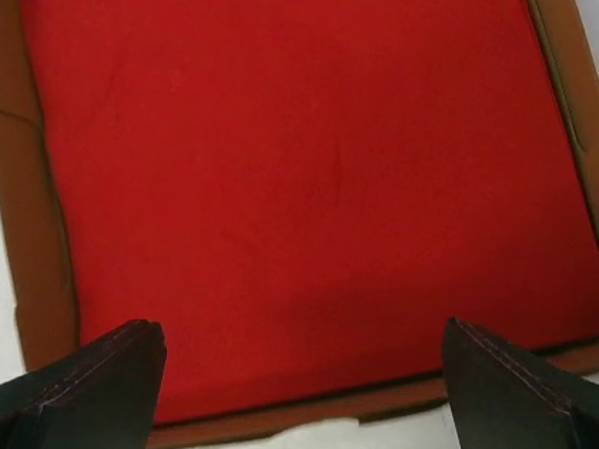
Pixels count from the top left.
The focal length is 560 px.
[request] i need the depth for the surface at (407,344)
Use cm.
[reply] About 20.0 centimetres
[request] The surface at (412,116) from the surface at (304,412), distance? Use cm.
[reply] About 11.3 centimetres
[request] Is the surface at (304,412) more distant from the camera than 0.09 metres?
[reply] Yes
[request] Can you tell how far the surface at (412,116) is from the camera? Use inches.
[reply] About 8.3 inches
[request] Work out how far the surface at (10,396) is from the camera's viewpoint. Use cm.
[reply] About 8.9 centimetres
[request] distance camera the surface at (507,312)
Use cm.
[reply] About 19.1 centimetres
